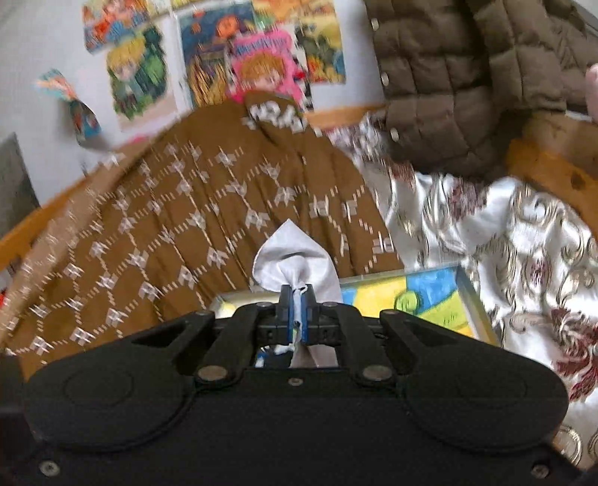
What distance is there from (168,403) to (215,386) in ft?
0.040

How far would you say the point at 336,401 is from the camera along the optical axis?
1.88 inches

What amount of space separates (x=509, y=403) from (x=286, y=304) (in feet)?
0.304

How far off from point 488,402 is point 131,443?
0.068m

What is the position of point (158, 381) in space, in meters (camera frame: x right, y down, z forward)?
(-0.031, 0.031, 0.048)

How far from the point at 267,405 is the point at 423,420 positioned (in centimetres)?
3.0

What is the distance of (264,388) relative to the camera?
5.3cm

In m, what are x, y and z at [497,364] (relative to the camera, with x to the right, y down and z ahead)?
(0.048, 0.032, 0.051)

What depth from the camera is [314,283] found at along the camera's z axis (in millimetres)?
148

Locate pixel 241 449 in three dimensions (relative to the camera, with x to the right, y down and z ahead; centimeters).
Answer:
(-1.1, 3.7, 3.7)

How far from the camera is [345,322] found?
0.090m

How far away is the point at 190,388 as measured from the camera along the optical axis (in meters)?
0.049

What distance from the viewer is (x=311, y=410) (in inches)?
1.78

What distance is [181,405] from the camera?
0.139 ft

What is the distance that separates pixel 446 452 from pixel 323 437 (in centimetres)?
2.3

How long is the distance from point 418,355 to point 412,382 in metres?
0.012

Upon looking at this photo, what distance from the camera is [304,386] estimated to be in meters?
0.054

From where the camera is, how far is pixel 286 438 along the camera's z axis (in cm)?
3.9
